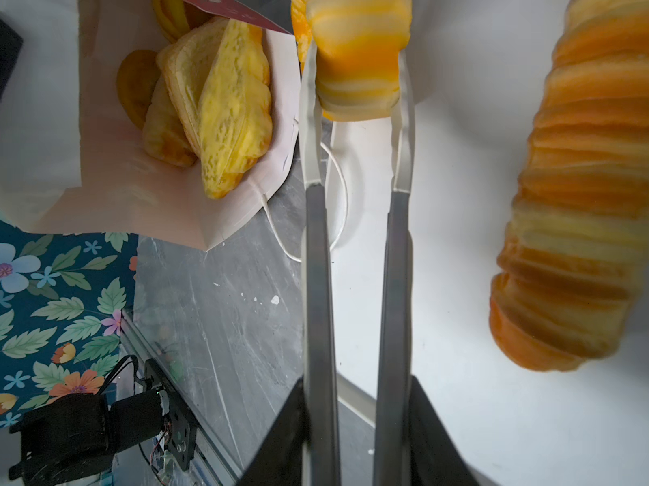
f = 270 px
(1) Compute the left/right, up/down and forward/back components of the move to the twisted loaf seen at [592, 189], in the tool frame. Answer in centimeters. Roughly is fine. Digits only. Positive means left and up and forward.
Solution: [-9, 6, 3]
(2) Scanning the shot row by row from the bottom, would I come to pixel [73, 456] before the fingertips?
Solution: yes
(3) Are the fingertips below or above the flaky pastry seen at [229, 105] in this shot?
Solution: below
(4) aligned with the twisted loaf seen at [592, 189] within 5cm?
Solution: no
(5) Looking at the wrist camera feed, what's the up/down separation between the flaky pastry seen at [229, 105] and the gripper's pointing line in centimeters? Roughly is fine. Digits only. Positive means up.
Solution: 7
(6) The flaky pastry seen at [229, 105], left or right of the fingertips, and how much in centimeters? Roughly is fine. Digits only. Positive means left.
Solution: 11
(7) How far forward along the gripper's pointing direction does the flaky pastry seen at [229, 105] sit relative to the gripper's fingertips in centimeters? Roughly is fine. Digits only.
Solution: 20
